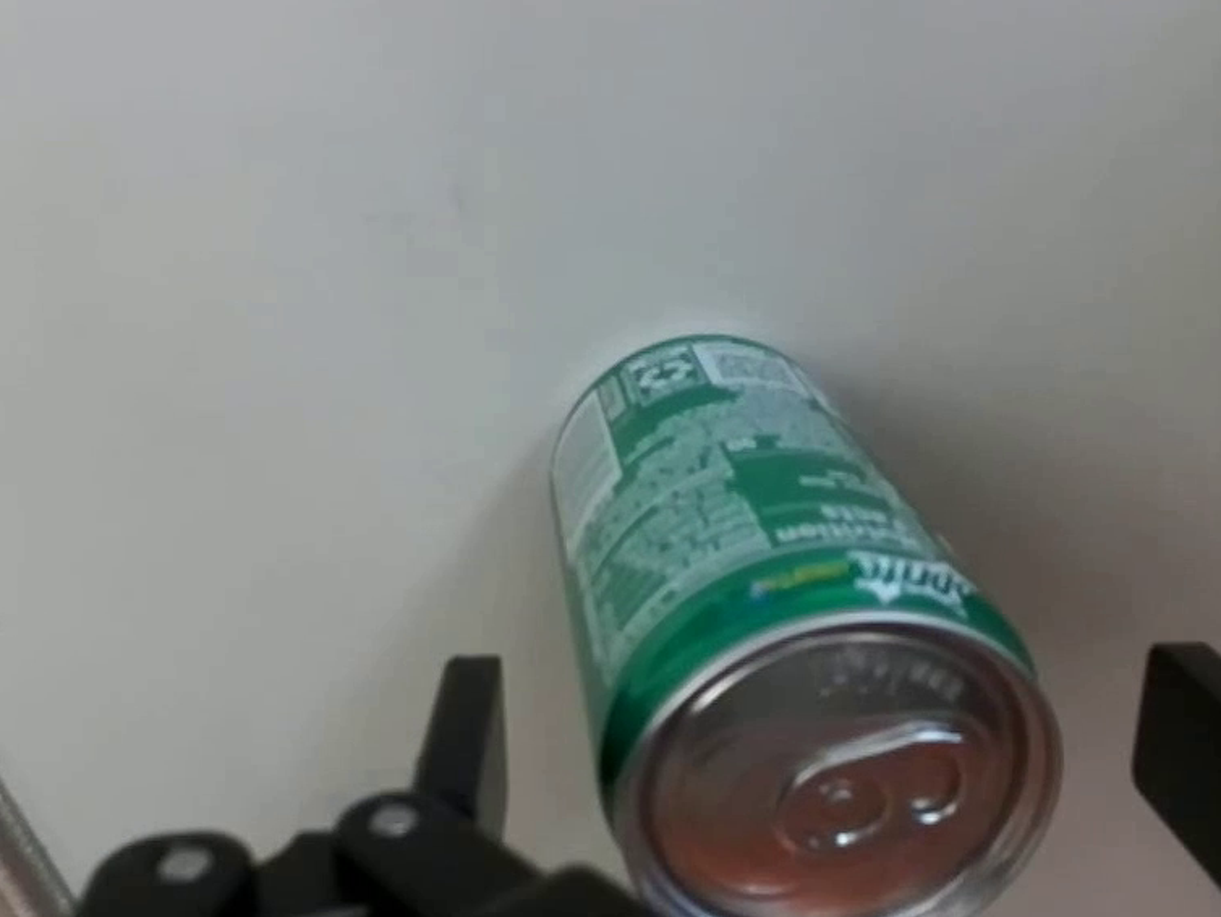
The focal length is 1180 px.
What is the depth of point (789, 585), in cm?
13.9
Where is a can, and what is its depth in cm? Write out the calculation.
Position in the image: (821, 723)
Edge pixels: (582, 680), (994, 606)
Apparent span = sqrt((994 - 582)^2 + (680 - 606)^2) = 419 px
True span: about 5.3 cm
Depth = focal length * true span / apparent span = 1180 * 5.3 / 419 = 14.9 cm
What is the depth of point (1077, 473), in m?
0.244
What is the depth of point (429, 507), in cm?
23.1
